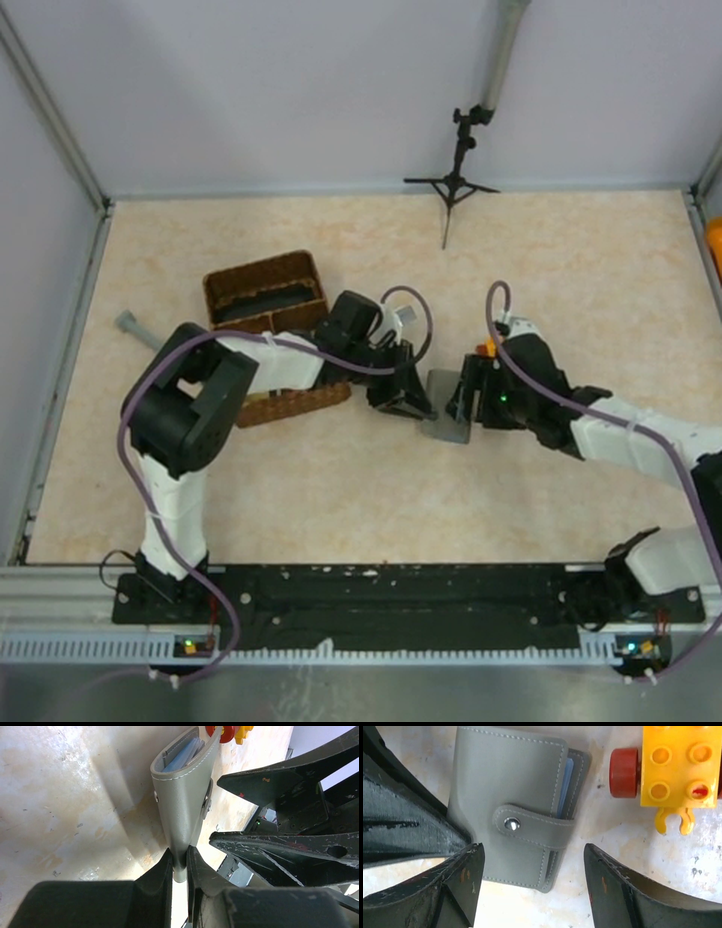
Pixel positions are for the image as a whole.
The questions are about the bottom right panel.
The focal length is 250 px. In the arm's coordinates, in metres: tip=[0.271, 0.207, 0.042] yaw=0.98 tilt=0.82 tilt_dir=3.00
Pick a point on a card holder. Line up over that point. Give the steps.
Card holder: pixel (506, 790)
Where the gripper would land: (533, 847)
Gap right in the picture ≈ -0.014 m
Gap up in the picture ≈ 0.035 m
Picture right, in the arm's axes = (cos(yaw), sin(yaw)) = (cos(0.98), sin(0.98)) = (0.557, 0.830)
Picture up, in the arm's axes = (-sin(yaw), cos(yaw)) = (-0.830, 0.557)
Move = gap right * picture right + gap up * picture up = -0.014 * (0.557, 0.830) + 0.035 * (-0.830, 0.557) = (-0.037, 0.008) m
Target = tip + move = (0.271, 0.207) + (-0.037, 0.008) = (0.234, 0.215) m
Distance to move = sqrt((-0.037)^2 + 0.008^2) = 0.038 m
Lined up before the move (within 0.02 m)? 0.038 >= 0.02, so no
